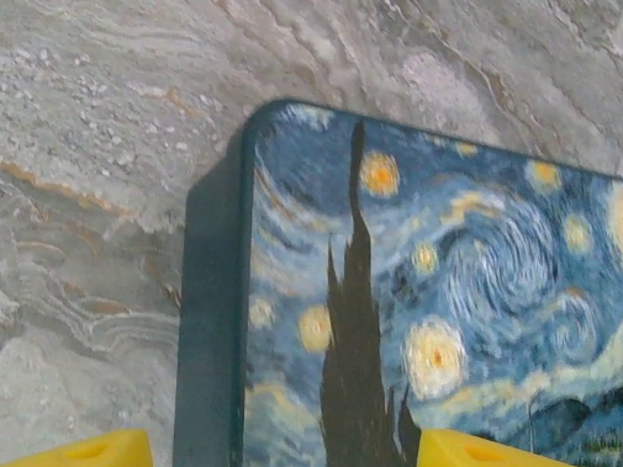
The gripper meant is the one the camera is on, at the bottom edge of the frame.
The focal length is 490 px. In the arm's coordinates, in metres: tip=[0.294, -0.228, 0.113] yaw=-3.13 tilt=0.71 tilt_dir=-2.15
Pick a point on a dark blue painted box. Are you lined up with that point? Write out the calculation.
Dark blue painted box: at (392, 280)
Spot straight below the gripper: (241, 434)
Offset right in the image ~ 0.043 m
Offset up in the image ~ 0.038 m
Image right, in the arm's axes = (cos(yaw), sin(yaw)) = (cos(-3.13), sin(-3.13)) = (-1.000, -0.012)
Image up, in the arm's axes = (-sin(yaw), cos(yaw)) = (0.012, -1.000)
Move = offset right * image right + offset up * image up = 0.043 * (-1.000, -0.012) + 0.038 * (0.012, -1.000) = (-0.043, -0.039) m
Goal = tip + move = (0.294, -0.228) + (-0.043, -0.039) = (0.251, -0.267) m
Length of the move = sqrt((-0.043)**2 + (-0.039)**2) = 0.058 m
Lined up (within 0.02 m)? 0.058 >= 0.02, so no
